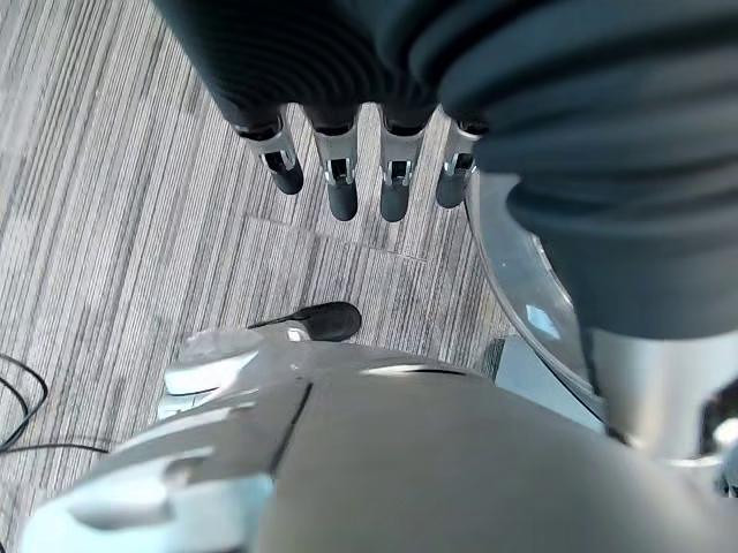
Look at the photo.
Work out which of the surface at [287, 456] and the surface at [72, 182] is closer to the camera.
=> The surface at [287, 456].
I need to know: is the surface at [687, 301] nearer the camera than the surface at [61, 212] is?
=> Yes.
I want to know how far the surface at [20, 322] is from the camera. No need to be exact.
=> 507 mm.
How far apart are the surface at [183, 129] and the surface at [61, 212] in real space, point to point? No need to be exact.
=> 211 mm.
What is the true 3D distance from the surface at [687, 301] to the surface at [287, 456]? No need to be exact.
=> 86 mm.
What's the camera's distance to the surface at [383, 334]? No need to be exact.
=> 591 mm.
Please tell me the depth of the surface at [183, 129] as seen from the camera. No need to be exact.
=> 546 mm.
